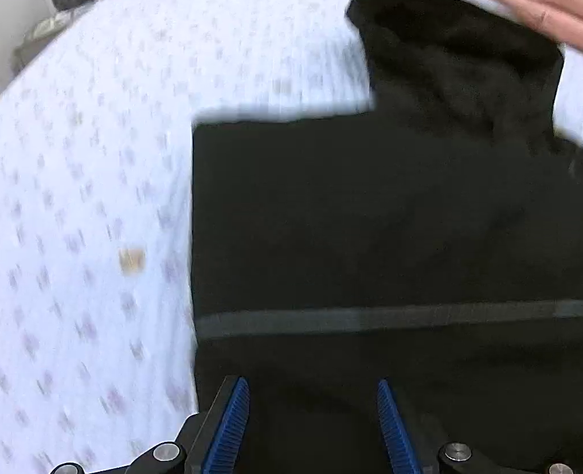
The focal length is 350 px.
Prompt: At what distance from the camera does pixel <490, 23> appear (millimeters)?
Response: Depth: 287 mm.

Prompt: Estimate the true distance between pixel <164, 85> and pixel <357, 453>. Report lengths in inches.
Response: Estimated: 14.2 in.

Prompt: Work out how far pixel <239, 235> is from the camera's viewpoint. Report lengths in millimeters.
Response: Approximately 170 mm.

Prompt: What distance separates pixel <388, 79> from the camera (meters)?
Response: Approximately 0.268 m.

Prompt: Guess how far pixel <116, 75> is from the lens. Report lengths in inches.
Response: Maybe 14.1 in.

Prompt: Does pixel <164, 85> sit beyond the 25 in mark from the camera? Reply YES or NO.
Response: NO

